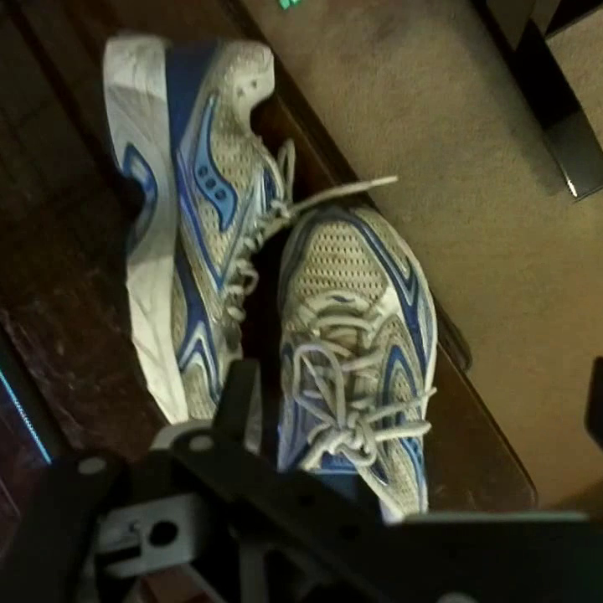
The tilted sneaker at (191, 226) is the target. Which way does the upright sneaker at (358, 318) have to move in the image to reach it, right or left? Left.
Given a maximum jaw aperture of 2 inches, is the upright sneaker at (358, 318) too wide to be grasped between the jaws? Yep.
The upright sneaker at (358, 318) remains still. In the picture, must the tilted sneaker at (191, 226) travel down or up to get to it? Down.
